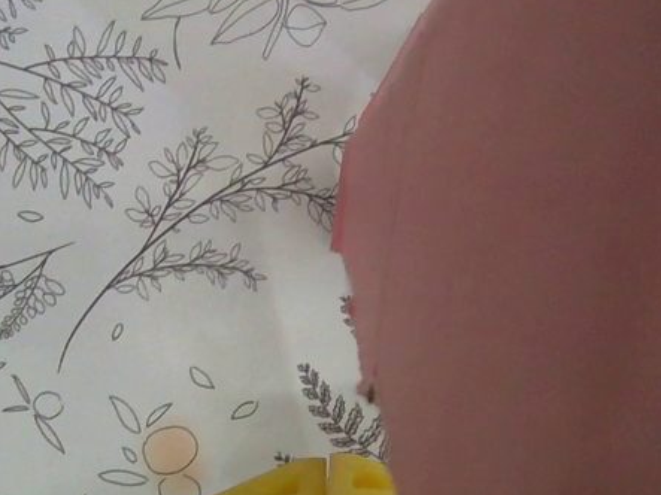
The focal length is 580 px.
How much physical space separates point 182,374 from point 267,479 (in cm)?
5.6

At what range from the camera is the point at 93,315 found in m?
0.132

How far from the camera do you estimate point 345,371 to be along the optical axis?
131 mm

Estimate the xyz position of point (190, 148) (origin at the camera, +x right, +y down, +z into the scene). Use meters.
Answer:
(-0.032, -0.023, 0.134)

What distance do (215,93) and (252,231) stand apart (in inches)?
1.31

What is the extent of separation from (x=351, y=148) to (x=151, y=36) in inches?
2.10

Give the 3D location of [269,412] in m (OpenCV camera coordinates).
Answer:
(-0.014, 0.038, 0.130)

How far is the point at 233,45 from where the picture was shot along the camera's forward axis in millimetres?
135

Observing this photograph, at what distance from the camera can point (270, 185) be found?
0.133 metres

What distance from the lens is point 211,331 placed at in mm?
131

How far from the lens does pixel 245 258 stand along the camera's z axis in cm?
13.2

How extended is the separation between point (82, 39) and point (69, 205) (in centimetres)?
3.9

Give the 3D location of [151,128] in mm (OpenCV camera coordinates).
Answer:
(-41, -27, 134)

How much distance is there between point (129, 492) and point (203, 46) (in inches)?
4.11

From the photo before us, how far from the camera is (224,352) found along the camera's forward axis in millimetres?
131

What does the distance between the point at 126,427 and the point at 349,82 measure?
9.4 centimetres

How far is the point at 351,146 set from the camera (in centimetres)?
13.4

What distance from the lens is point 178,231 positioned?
0.436 feet
